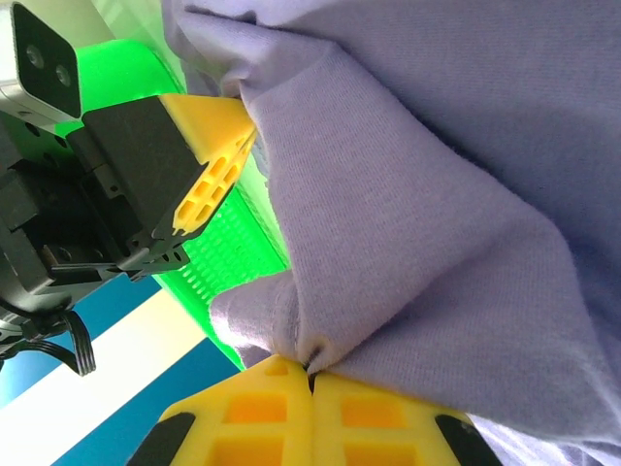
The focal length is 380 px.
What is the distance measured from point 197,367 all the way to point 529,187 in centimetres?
63.2

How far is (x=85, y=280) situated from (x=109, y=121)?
6.6cm

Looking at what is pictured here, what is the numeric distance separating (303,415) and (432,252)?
38mm

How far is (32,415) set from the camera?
0.50 metres

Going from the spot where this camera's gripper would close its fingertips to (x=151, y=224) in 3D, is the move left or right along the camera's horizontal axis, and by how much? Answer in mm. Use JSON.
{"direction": "left", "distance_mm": 65}

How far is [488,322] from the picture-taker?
71 millimetres

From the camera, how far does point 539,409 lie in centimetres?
6.7

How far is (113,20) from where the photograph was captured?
1.063 ft

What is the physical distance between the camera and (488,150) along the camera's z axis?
3.62 inches

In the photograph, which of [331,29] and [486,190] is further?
[331,29]

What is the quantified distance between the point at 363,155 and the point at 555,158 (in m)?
0.04

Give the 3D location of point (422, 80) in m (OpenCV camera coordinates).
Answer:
(0.029, -0.039, 0.096)

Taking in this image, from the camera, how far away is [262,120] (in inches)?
4.43

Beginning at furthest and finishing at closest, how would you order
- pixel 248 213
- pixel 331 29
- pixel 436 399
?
pixel 248 213
pixel 331 29
pixel 436 399

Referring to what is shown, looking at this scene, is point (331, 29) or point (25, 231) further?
point (25, 231)

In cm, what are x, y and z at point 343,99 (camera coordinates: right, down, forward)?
(0.9, -3.5, 9.8)

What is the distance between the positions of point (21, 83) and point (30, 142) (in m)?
0.02

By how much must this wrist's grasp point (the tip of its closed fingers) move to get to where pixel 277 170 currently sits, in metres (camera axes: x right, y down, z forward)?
(-0.009, -0.050, 0.004)

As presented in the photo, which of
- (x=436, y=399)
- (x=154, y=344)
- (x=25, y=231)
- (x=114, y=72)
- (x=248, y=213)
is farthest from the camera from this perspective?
(x=154, y=344)

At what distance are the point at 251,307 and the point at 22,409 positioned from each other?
575 mm

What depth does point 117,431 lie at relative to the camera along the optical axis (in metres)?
0.56

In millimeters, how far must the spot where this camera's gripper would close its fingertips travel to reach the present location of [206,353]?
590

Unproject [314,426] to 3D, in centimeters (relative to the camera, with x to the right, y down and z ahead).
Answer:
(0.1, 3.0, 6.0)

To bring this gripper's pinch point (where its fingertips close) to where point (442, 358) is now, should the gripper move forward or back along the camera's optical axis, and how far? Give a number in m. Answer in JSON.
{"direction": "back", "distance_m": 0.025}

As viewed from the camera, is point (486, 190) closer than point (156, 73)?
Yes

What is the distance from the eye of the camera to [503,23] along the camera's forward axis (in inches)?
2.85

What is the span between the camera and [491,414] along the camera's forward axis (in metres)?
0.07
